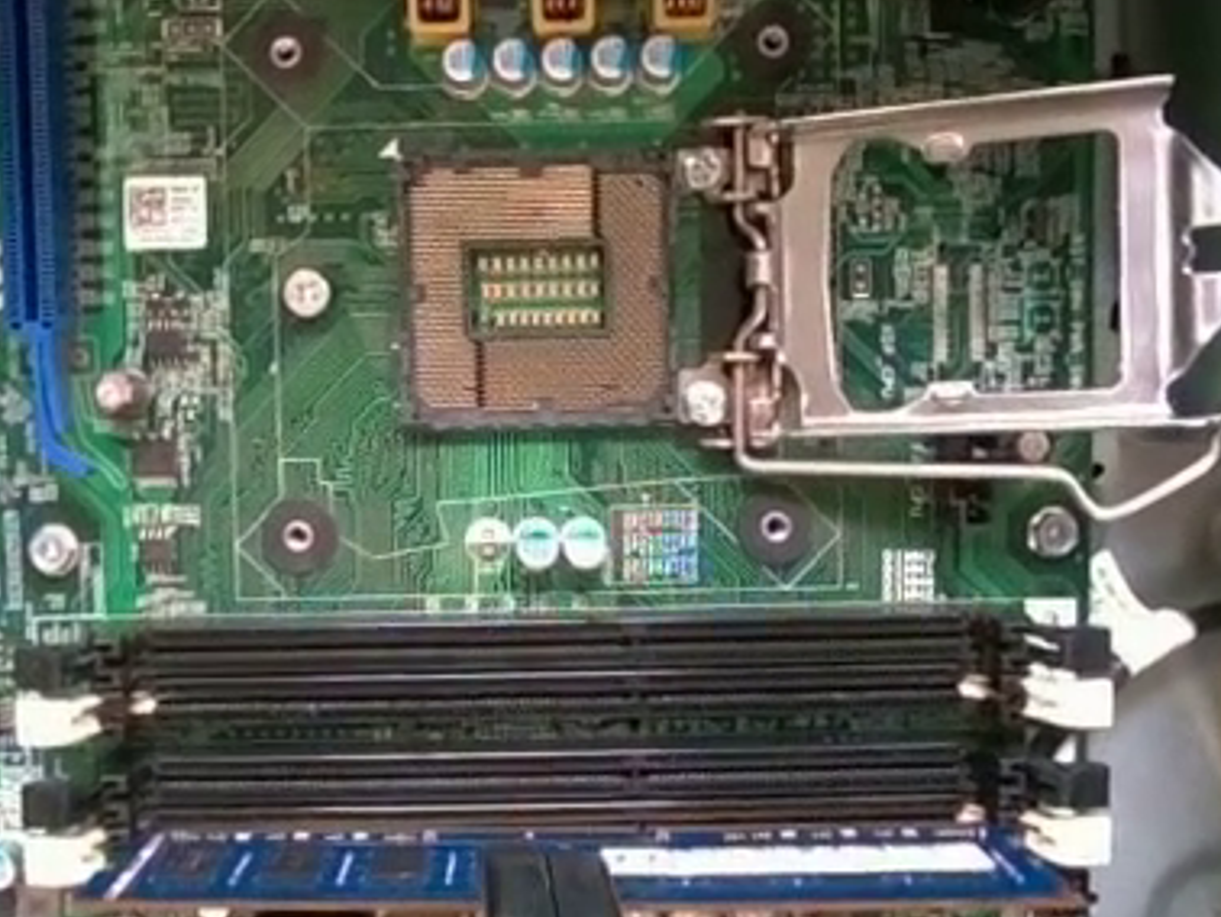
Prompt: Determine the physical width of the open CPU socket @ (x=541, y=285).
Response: 3.9 centimeters

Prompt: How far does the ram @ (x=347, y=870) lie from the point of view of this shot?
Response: 19.0 centimeters

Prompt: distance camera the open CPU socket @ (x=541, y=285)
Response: 19.8 centimeters

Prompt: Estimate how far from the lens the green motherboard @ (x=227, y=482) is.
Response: 20.2 centimeters

